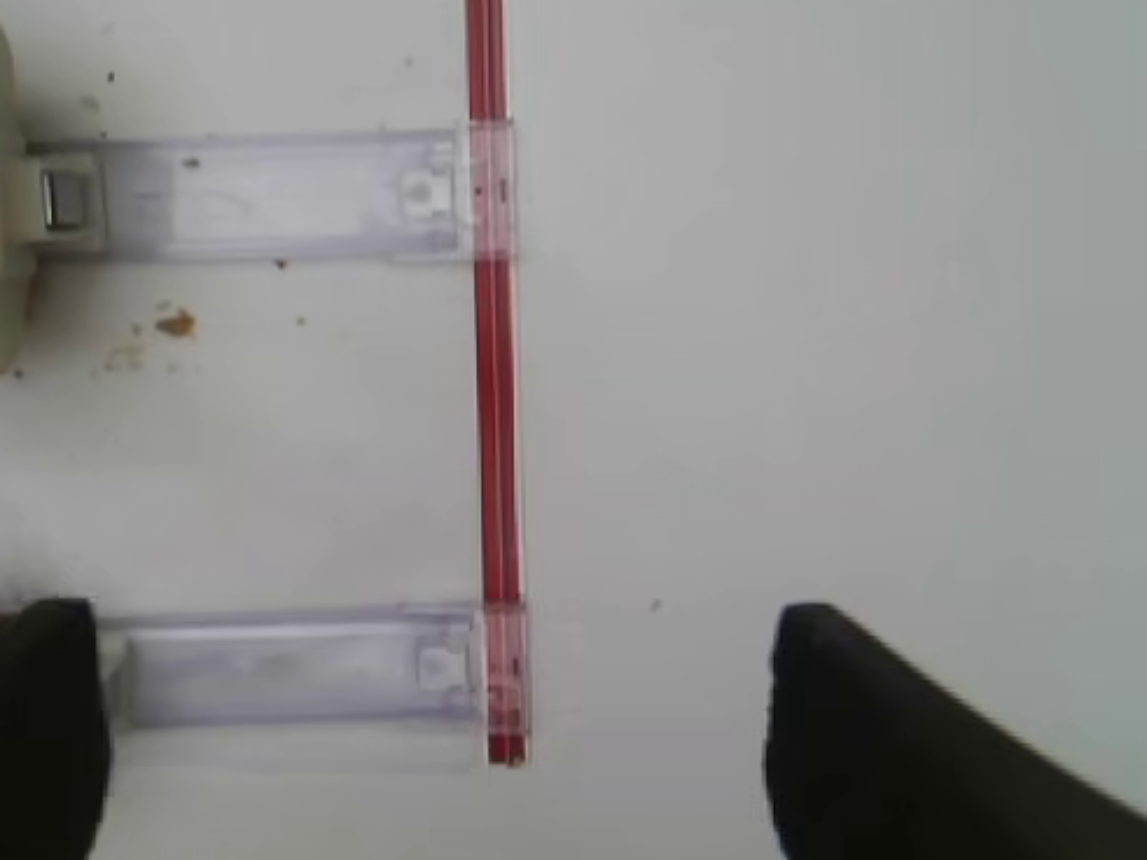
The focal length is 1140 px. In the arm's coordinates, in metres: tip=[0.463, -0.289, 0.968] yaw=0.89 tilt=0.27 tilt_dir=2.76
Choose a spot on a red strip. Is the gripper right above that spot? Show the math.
Red strip: at (491, 389)
Spot straight below the gripper: (491, 408)
Offset right in the picture ≈ 0.001 m
Offset up in the picture ≈ 0.006 m
Picture right, in the arm's axes = (cos(yaw), sin(yaw)) = (cos(0.89), sin(0.89)) = (0.629, 0.777)
Picture up, in the arm's axes = (-sin(yaw), cos(yaw)) = (-0.777, 0.629)
Move = offset right × picture right + offset up × picture up = 0.001 × (0.629, 0.777) + 0.006 × (-0.777, 0.629) = (-0.004, 0.005) m
New position = tip + move = (0.463, -0.289) + (-0.004, 0.005) = (0.459, -0.284) m
Distance to move = √((-0.004)² + 0.005²) = 0.006 m
Lined up (within 0.02 m)? 0.006 < 0.02, so yes
